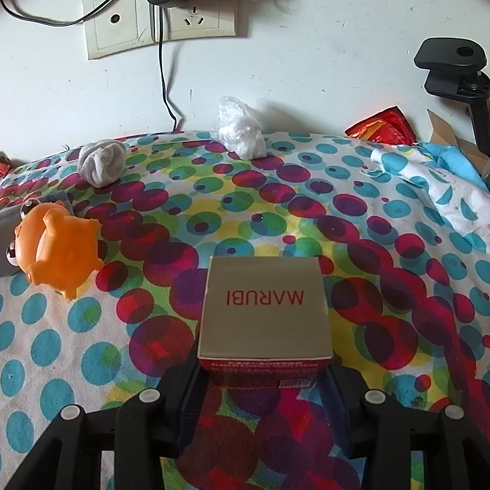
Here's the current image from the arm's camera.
If the photo were flipped horizontally, which side would the orange toy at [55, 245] be on, left or right? -> Right.
Suppose a toy car drives from the orange toy straight to the photo's left side. Does it have to cross the middle of the photo? -> No.
If the spotted cloth at [441, 297] were pushed directly toward the centre of the photo, which way would it move in the image, left or right? -> Left.
